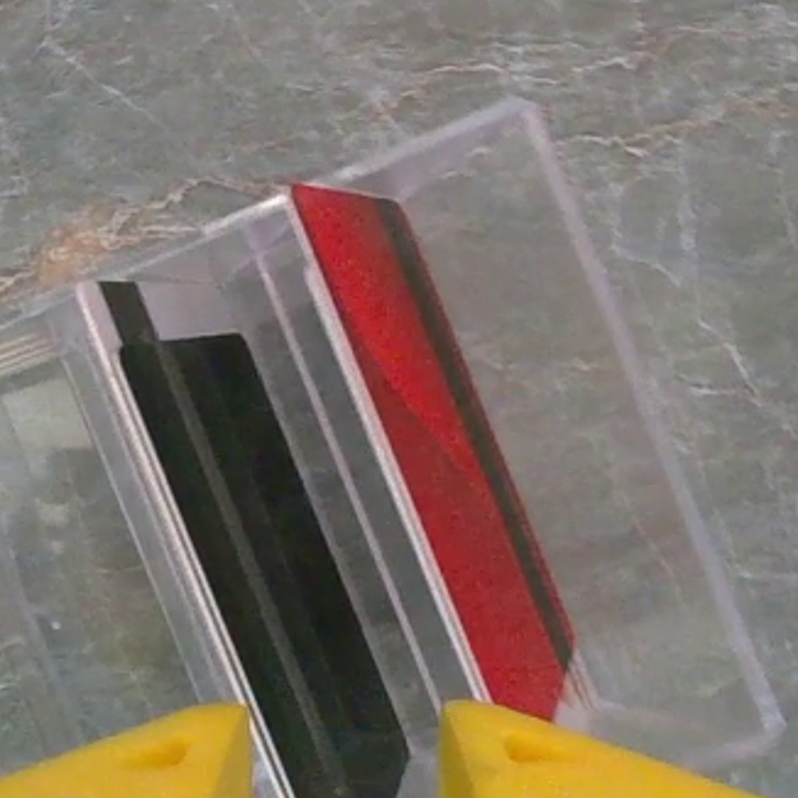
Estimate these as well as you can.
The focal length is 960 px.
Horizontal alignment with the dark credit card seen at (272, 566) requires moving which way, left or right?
Left.
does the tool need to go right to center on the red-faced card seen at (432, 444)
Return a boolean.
True
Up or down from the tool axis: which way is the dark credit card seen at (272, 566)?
Down.
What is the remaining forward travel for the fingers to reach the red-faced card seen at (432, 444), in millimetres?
50 mm.
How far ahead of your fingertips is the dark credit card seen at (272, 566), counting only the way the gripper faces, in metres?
0.059 m.
